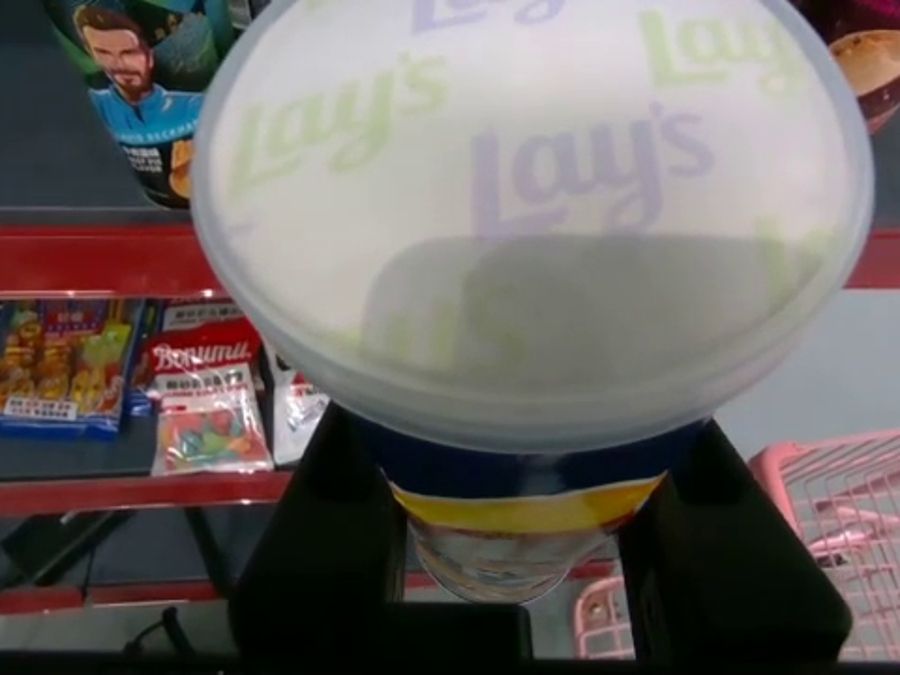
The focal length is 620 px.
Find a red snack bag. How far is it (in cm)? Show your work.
Location: (201, 392)
Edge pixels: (199, 327), (213, 469)
Apparent size = sqrt((213 - 199)**2 + (469 - 327)**2) = 143 px
True size ~ 16.3 cm
Depth = focal length * true size / apparent size = 620 * 16.3 / 143 = 70.7 cm
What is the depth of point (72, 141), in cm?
34.6
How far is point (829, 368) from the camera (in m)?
1.411
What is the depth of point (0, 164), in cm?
33.3
